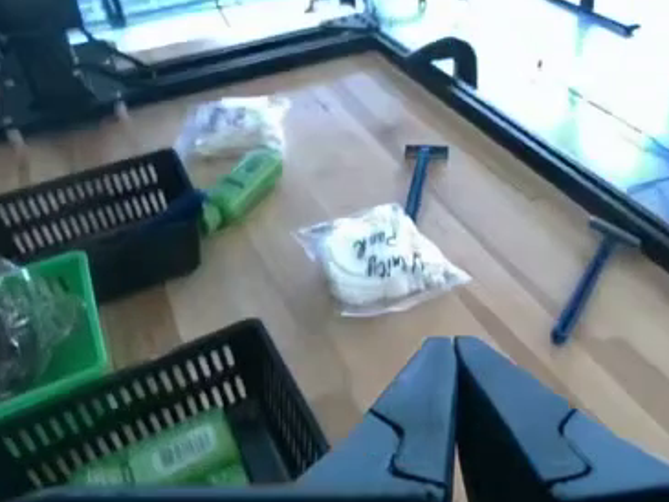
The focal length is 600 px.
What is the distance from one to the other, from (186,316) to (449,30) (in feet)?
10.042

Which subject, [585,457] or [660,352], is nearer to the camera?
[585,457]

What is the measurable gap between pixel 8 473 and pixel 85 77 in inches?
19.28

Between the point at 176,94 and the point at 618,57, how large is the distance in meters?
2.557

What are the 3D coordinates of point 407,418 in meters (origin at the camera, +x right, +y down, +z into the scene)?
(0.009, 0.020, 0.070)

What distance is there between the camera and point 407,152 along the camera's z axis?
547mm

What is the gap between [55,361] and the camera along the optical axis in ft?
1.285

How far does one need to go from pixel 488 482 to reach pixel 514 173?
0.466m

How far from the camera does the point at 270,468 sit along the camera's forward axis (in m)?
0.321

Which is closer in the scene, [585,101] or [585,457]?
[585,457]

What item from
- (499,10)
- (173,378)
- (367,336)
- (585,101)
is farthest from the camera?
(499,10)

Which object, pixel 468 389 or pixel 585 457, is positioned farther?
pixel 468 389

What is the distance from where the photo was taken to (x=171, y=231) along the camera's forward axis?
422 mm

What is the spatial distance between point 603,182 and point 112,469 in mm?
390

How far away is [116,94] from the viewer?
2.207 feet

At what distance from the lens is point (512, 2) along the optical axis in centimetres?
333.6

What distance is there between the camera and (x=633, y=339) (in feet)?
1.153

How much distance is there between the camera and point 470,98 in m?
0.597

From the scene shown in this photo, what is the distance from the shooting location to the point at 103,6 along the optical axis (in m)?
3.596

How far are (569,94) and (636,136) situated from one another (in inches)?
16.40

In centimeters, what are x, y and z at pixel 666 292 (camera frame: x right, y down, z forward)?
(22.6, 2.8, 37.8)

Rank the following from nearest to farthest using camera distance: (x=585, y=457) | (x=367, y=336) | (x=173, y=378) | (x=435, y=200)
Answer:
(x=585, y=457)
(x=173, y=378)
(x=367, y=336)
(x=435, y=200)

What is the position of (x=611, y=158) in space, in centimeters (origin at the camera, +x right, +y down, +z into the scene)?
(98.8, -33.1, 201.0)
